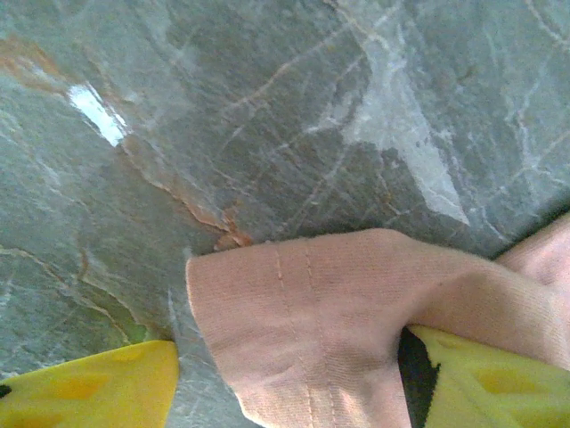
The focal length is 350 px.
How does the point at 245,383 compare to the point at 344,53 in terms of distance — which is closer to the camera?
the point at 344,53

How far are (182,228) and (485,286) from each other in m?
0.071

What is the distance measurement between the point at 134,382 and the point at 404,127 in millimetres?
74

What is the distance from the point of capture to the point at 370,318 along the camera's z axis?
0.083m

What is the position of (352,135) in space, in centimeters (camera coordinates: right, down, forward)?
(1.4, -1.6, 7.0)

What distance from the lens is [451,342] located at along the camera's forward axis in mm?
76

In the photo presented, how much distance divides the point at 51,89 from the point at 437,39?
7.0cm

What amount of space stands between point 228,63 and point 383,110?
0.031 m

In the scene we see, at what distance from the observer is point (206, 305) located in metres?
0.081

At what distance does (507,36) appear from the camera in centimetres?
6.3

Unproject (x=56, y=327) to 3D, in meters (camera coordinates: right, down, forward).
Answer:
(-0.056, 0.028, 0.086)

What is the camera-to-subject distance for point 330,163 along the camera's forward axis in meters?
0.072

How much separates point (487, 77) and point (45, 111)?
83mm

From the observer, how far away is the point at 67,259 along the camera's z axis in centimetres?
7.8

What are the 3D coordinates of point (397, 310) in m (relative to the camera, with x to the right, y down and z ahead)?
(0.028, 0.023, 0.082)

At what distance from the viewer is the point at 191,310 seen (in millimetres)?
87

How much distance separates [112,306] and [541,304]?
10.2cm

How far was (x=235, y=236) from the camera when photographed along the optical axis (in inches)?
3.08

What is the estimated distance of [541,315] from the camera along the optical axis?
81 mm

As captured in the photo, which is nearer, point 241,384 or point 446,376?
point 446,376

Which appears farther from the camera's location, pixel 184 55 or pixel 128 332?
pixel 128 332
